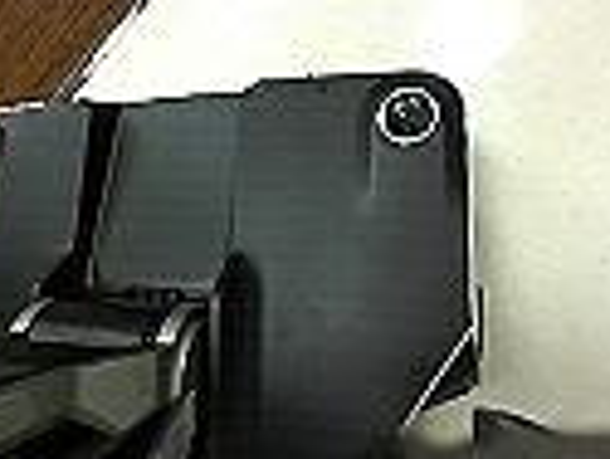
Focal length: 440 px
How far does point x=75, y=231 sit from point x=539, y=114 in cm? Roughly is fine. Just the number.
67

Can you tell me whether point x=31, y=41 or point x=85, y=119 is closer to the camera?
point x=85, y=119

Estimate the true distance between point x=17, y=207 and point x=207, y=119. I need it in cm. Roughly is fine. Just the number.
25

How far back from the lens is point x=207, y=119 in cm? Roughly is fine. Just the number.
51

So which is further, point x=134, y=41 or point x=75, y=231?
point x=134, y=41

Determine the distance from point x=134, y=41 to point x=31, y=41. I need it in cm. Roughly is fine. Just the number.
24

